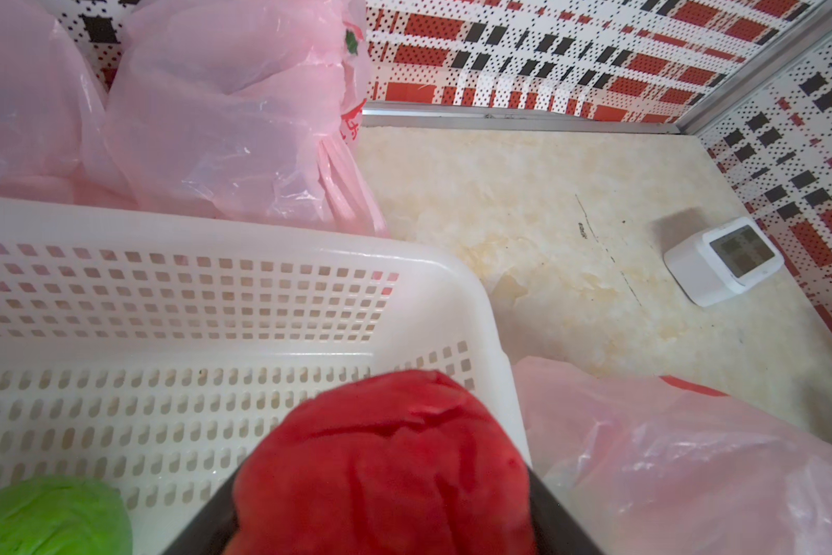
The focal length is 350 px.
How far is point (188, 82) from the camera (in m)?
0.210
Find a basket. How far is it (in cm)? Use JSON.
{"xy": [90, 341], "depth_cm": 21.9}
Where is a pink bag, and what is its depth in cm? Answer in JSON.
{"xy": [240, 80], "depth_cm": 21.5}
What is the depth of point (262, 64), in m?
0.218
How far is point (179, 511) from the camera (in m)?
0.208
